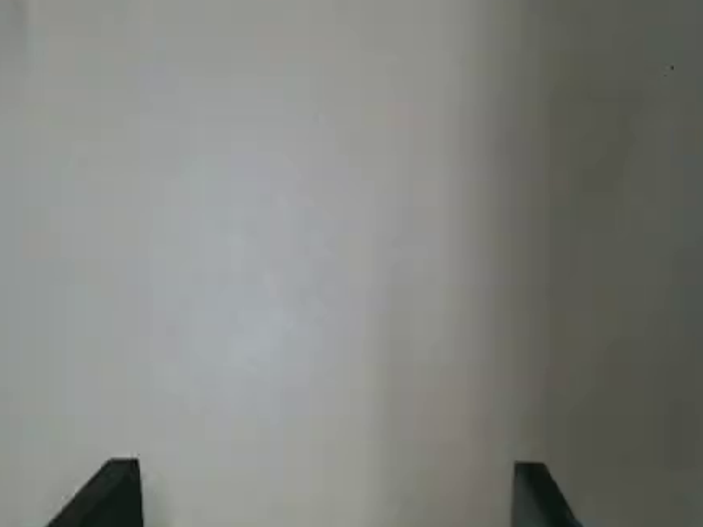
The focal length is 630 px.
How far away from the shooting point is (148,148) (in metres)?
0.57

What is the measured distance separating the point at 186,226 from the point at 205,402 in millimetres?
174

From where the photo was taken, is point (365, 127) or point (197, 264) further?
point (197, 264)

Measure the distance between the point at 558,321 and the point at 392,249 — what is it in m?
0.17

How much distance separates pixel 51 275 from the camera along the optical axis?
600 millimetres

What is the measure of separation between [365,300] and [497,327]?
125 mm

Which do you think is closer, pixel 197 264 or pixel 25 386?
pixel 197 264

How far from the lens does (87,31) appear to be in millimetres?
548

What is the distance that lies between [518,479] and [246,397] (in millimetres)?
507

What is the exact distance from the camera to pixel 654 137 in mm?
535

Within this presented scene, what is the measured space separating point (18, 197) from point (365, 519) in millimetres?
456

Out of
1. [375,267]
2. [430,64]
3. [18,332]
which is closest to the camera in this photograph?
[430,64]

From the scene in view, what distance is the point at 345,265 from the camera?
579 mm

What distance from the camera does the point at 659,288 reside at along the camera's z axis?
1.849 ft

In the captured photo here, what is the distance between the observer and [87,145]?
570 mm

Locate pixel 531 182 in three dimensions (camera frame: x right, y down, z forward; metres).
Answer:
(0.158, -0.071, 0.551)

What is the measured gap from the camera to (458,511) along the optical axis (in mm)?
627

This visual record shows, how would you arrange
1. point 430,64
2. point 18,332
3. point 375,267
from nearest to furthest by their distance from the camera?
point 430,64
point 375,267
point 18,332

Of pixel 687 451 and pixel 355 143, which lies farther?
pixel 687 451

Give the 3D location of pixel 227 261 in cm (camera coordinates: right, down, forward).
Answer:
(-11.4, -0.2, 58.5)

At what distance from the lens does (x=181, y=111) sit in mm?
557

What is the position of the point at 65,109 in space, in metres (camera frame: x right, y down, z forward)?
(-0.254, -0.137, 0.564)

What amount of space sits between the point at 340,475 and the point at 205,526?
0.15m
